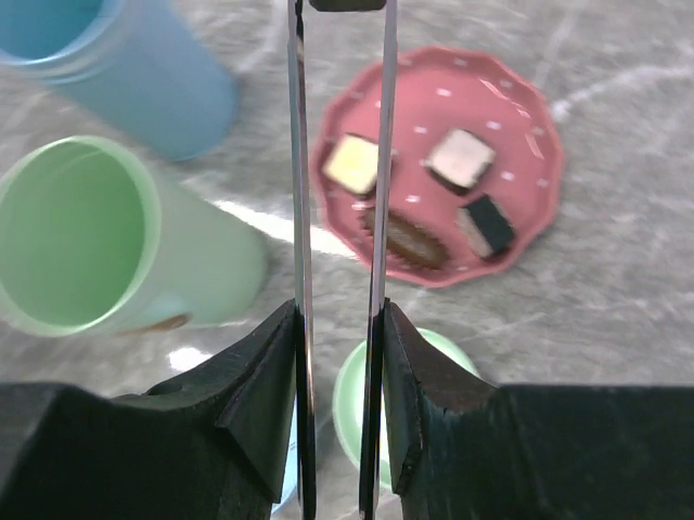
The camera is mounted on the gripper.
Find which of point <451, 172> and point <48, 239> lies farther from the camera.
A: point <451, 172> B: point <48, 239>
A
Tell me which of point <211, 326> and point <634, 502> is more distant from the lens.
A: point <211, 326> B: point <634, 502>
A
Compare the depth of point <17, 301> and point <123, 192>; which is closer to the camera?
A: point <17, 301> B: point <123, 192>
A
From this vantage point, how far off is point <60, 270>?
A: 0.274 m B: 0.131 m
A
